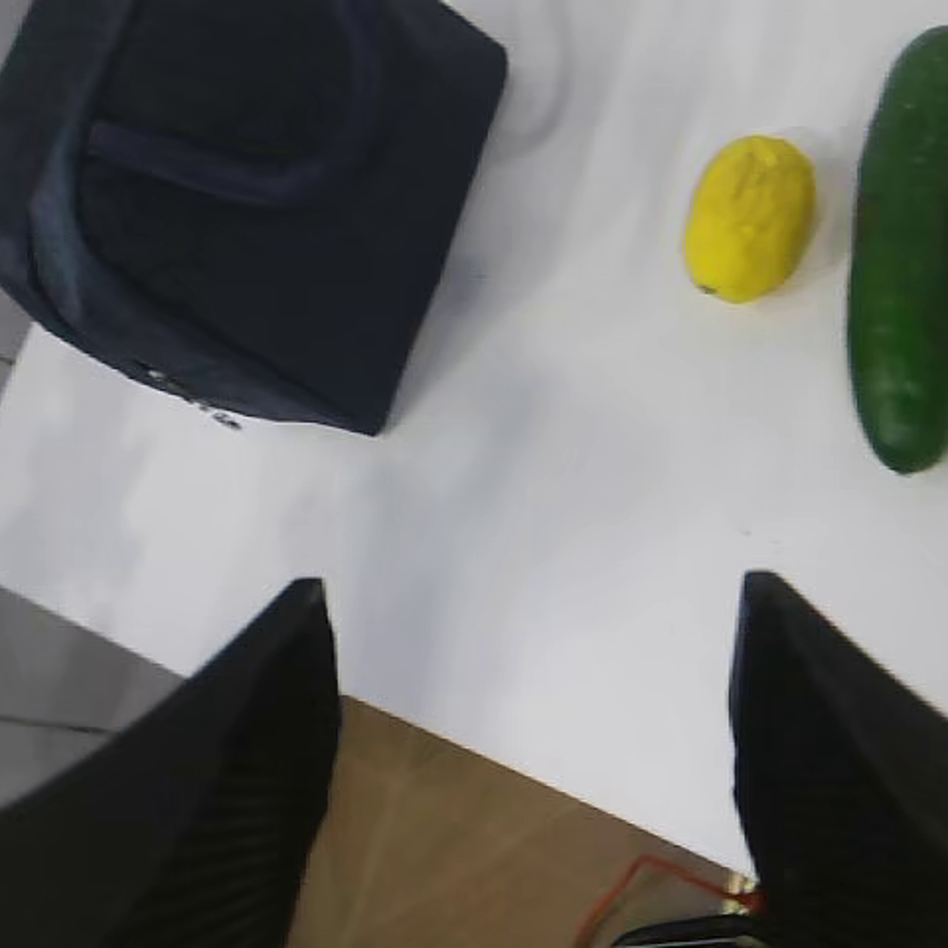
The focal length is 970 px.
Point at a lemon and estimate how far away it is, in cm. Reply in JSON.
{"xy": [749, 220], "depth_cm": 37.6}
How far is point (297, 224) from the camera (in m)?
0.44
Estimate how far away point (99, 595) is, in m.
0.61
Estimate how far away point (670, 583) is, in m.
0.38
